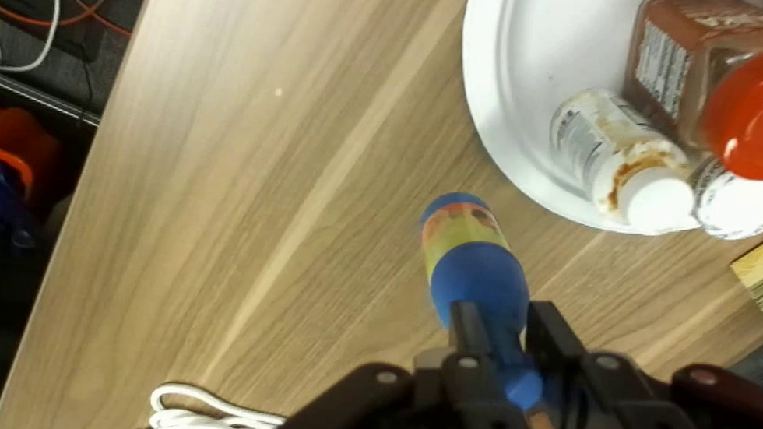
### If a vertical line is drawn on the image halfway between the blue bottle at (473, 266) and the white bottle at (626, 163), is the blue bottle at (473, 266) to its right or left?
left

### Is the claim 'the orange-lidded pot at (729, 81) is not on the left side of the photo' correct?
yes

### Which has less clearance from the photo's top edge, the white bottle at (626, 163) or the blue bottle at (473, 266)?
the white bottle

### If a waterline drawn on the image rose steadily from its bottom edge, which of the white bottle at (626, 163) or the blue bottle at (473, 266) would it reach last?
the white bottle

